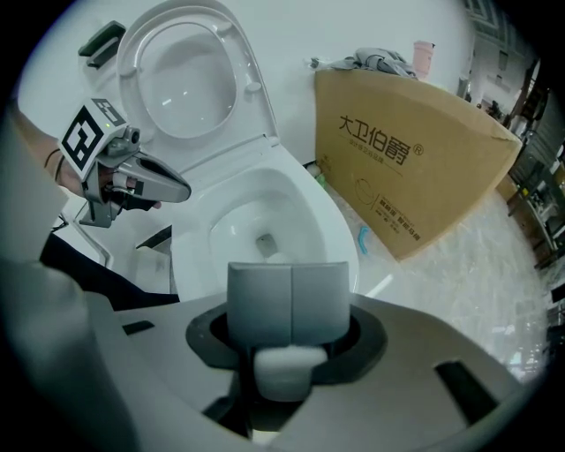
what depth is pixel (x=278, y=190) at
No need to be exact.
39cm or so.
what depth is pixel (x=280, y=259) at
No need to be exact.
48cm or so.
what depth is pixel (x=239, y=116) at
No need to be exact.
30cm or so.
what depth is pixel (x=180, y=151) at
No need to be exact.
29cm or so.
what depth is pixel (x=290, y=166) at
No need to be exact.
33cm or so.
what depth is pixel (x=245, y=132) at
No need to be exact.
35cm or so.
